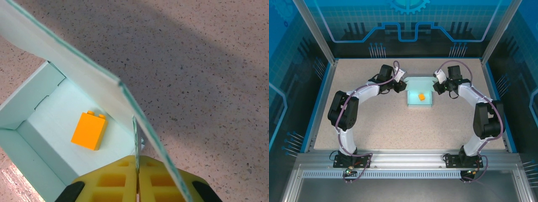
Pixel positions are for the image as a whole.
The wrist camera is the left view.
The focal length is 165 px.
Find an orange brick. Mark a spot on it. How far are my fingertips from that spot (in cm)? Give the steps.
Where the fingertips would meet: pixel (137, 163), depth ~ 9.3 cm
Orange brick: pixel (89, 131), depth ~ 19.8 cm
Ahead = object depth - fingertip depth = 19.8 - 9.3 = 10.5 cm
Right of the fingertips ~ -5.6 cm
Down from the fingertips ~ -0.1 cm
Total distance = sqrt(ahead**2 + right**2 + down**2) = sqrt(10.5**2 + (-5.6)**2 + (-0.1)**2) = 11.9 cm
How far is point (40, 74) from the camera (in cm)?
20.1
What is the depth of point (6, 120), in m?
0.20
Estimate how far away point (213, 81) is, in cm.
22.2
